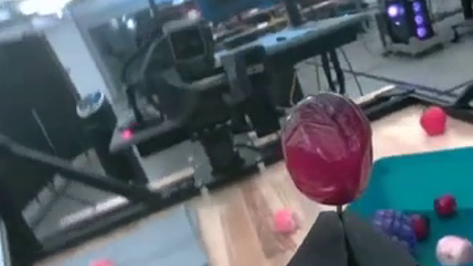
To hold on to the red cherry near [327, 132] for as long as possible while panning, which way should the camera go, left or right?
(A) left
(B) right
(B) right
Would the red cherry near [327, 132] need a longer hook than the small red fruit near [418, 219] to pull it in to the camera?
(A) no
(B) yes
(A) no
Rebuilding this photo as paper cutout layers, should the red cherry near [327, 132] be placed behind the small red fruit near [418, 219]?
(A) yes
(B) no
(B) no
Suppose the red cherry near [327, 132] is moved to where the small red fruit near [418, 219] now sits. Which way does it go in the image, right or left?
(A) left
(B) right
(B) right
